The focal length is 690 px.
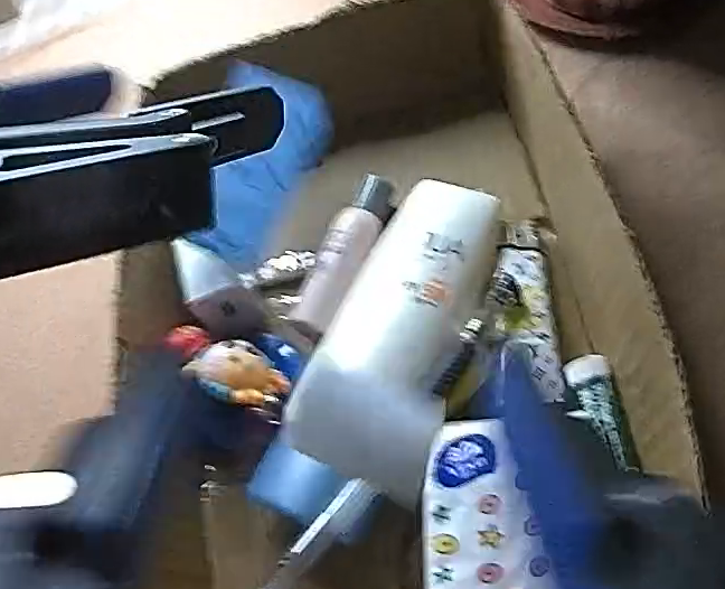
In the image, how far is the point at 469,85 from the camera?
316 mm

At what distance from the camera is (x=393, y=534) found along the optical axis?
23.7cm

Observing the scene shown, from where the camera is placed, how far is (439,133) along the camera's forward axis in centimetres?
31.4

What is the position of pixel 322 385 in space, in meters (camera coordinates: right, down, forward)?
(-0.013, 0.032, 0.238)

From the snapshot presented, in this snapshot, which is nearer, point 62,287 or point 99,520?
point 99,520

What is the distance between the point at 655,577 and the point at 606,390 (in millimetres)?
163

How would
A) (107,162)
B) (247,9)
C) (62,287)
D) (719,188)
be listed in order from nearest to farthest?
(107,162), (719,188), (62,287), (247,9)

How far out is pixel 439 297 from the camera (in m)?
0.244

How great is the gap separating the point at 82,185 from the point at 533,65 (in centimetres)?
19.6

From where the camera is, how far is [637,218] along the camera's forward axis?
0.275 m

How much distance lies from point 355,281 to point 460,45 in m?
0.122

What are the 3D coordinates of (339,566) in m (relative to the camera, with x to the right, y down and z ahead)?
(-0.007, 0.099, 0.236)

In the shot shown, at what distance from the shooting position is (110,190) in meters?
0.122

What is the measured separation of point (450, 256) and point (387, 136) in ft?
0.306

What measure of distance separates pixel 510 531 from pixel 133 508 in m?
0.143

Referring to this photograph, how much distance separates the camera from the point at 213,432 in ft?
0.845

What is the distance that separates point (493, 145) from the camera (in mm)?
302

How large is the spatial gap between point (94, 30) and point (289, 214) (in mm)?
250

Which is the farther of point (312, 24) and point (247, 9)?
point (247, 9)

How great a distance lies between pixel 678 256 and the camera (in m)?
0.263

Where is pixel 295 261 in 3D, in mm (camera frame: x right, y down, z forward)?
(-29, -14, 297)

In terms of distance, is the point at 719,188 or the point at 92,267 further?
the point at 92,267

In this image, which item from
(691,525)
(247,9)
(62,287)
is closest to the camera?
(691,525)
